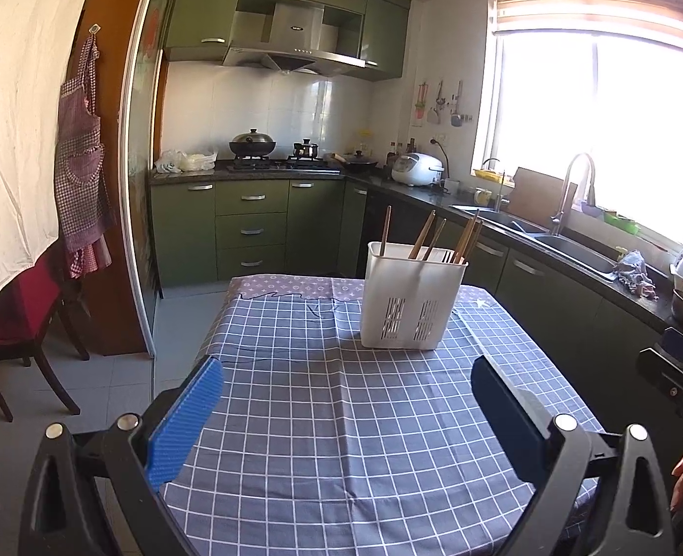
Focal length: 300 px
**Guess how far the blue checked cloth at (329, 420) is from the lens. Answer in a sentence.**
It's roughly 33.6 centimetres from the lens.

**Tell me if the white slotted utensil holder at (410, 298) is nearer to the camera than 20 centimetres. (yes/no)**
No.

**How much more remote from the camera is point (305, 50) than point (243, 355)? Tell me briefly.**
Looks like 110.8 centimetres.

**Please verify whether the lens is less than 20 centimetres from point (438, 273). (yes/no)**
No.

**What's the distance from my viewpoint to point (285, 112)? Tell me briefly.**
About 206.7 centimetres from the camera.

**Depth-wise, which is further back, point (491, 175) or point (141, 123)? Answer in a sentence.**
Point (491, 175) is further.

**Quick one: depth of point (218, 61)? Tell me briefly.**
164.6 centimetres, roughly.

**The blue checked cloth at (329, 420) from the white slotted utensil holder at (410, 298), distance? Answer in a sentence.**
They're about 20.5 centimetres apart.

